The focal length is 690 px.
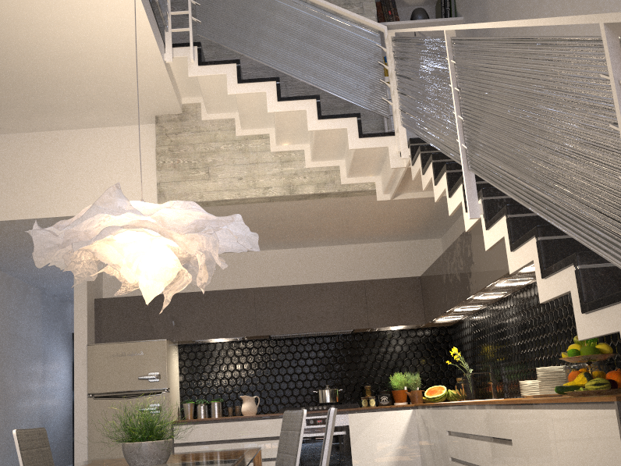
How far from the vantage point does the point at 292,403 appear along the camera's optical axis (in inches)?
296

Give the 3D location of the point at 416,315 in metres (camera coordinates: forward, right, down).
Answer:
(7.46, 1.14, 0.89)

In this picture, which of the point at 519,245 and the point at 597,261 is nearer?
the point at 597,261

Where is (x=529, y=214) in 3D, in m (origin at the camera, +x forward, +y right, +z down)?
(2.94, 0.92, -0.08)

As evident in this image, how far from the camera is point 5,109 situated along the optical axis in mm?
5758

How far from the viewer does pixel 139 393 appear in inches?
272

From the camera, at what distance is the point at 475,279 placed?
5.44 m

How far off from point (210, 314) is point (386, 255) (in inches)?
83.8

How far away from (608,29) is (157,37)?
12.4 feet

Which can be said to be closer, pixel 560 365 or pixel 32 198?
pixel 560 365

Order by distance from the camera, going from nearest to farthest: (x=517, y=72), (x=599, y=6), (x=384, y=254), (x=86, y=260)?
(x=517, y=72) < (x=86, y=260) < (x=599, y=6) < (x=384, y=254)

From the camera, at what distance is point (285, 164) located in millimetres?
6037

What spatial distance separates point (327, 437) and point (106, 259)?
131 cm

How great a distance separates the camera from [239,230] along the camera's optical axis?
11.4 feet

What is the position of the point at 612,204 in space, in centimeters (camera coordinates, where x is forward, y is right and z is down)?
(194, 83, -8)

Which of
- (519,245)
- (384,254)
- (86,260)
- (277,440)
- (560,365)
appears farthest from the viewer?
(384,254)

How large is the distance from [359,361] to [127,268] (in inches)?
190

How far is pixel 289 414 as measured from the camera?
3.79 metres

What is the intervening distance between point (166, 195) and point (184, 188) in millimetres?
166

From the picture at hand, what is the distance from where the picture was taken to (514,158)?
2689 millimetres

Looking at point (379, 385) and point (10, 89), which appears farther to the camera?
point (379, 385)

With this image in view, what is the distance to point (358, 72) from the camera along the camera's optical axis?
5.29 m

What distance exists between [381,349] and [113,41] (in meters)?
4.44
